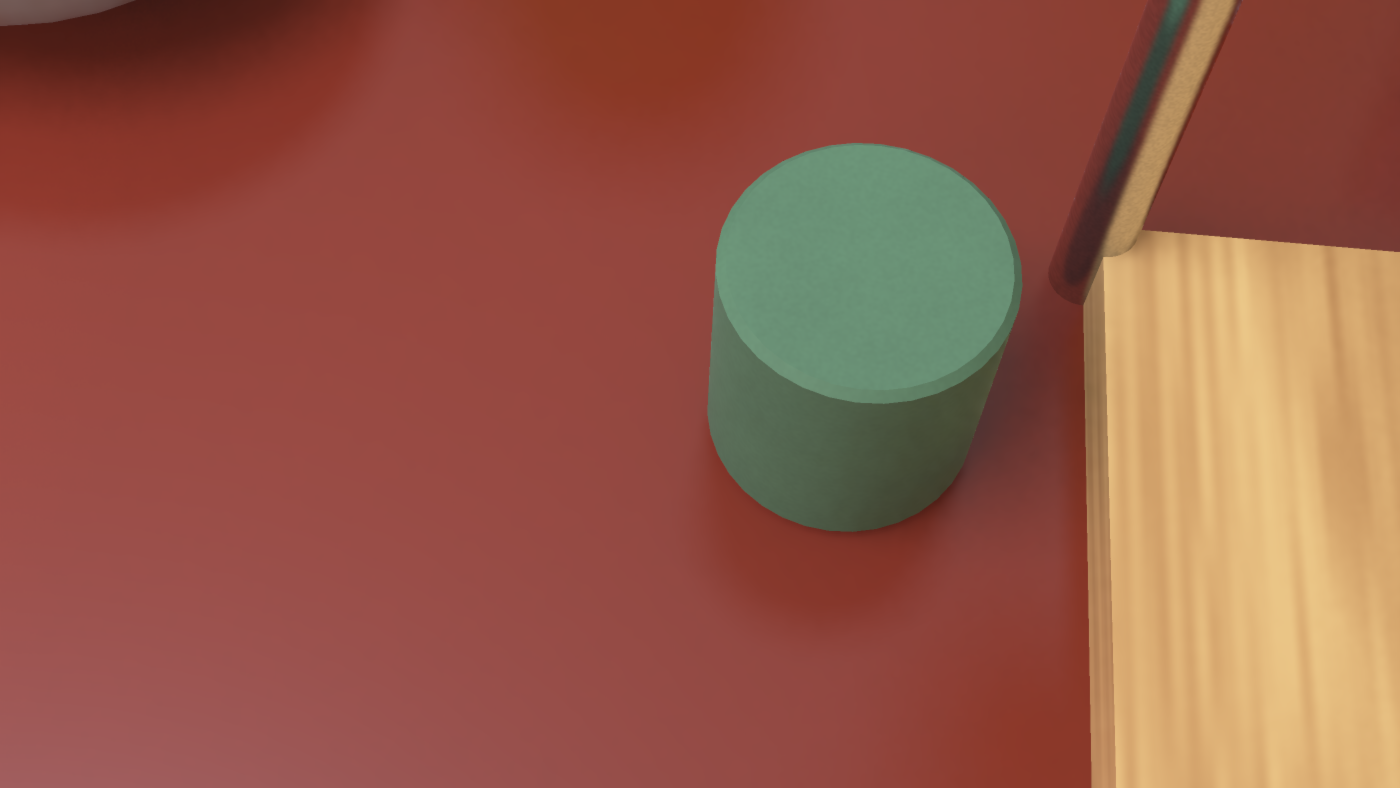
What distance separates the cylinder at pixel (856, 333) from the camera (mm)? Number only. 215
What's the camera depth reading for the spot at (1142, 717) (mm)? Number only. 221
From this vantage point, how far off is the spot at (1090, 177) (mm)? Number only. 242
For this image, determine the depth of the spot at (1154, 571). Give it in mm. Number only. 230
